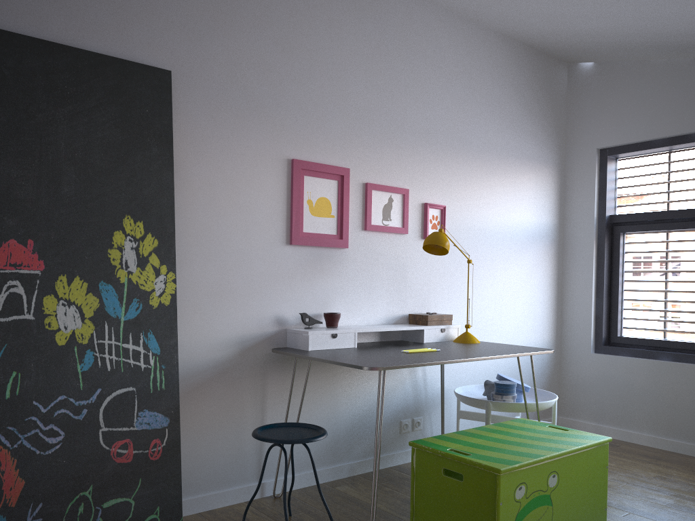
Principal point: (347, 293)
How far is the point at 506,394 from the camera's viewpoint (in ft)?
11.1

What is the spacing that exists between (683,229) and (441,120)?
1.87m

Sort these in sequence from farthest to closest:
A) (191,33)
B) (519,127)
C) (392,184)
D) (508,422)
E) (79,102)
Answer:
(519,127) → (392,184) → (508,422) → (191,33) → (79,102)

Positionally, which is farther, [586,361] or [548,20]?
[586,361]

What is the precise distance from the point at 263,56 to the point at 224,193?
2.39ft

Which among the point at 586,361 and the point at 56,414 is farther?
the point at 586,361

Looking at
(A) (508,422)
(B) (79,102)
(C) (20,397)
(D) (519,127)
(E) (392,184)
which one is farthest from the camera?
(D) (519,127)

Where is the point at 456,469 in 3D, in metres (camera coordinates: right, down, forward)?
(0.43, 0.70, 2.38)

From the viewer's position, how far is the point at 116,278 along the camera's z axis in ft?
8.00

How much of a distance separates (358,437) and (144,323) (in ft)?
4.84

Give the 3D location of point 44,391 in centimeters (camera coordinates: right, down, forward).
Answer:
(-113, 37, 224)

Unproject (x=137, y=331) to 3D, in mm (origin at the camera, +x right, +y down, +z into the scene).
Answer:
(-865, 156, 2476)

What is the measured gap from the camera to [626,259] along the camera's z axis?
4.47m

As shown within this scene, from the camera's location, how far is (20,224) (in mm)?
2235

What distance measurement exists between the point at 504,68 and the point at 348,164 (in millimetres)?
1613

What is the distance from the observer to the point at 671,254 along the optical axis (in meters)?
4.22

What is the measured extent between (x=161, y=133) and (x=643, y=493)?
9.91 ft

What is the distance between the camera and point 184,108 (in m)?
2.73

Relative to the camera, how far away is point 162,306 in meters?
2.55

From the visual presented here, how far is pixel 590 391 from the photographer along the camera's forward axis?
450cm

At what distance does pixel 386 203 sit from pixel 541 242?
5.19ft

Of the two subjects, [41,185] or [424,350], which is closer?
[41,185]

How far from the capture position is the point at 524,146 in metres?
4.34
